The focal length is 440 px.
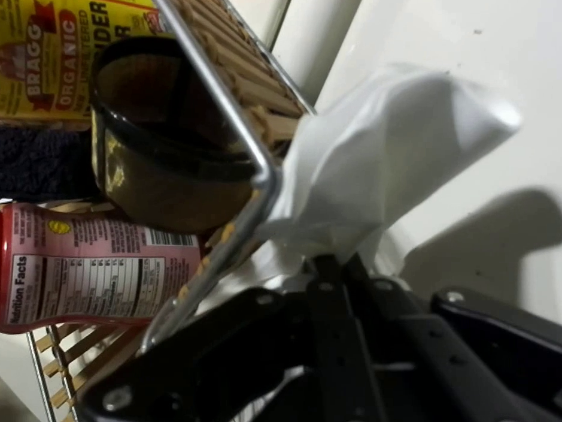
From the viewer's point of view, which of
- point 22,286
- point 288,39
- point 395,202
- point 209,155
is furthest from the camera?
point 288,39

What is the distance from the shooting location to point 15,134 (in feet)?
1.13

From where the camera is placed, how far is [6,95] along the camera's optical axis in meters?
0.19

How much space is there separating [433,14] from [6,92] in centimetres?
18.3

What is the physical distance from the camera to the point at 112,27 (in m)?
0.21

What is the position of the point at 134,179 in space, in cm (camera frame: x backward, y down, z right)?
(-17.1, -1.2, -5.8)

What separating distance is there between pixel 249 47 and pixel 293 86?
0.03m

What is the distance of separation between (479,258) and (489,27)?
0.08 meters

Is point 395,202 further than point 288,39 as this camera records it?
No

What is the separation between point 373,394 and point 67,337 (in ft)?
0.87

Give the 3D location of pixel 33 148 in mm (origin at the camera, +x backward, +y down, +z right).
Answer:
(-341, -50, -199)

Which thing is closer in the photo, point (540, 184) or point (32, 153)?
point (540, 184)

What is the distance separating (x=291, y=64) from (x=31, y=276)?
169 mm

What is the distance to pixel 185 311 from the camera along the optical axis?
0.416 ft

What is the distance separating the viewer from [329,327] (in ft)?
0.33

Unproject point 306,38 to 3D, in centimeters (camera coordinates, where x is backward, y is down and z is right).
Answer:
(-22.3, -8.7, 1.3)

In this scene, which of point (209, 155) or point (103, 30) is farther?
point (103, 30)

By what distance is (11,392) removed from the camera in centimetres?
59.3

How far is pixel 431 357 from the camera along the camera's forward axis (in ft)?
0.30

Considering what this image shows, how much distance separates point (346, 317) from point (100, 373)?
0.730 ft

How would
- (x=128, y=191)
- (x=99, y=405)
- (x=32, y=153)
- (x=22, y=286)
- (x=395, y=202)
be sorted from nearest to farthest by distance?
(x=99, y=405) < (x=395, y=202) < (x=128, y=191) < (x=22, y=286) < (x=32, y=153)

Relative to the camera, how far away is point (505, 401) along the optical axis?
7.7 centimetres

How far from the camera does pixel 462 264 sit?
0.575ft
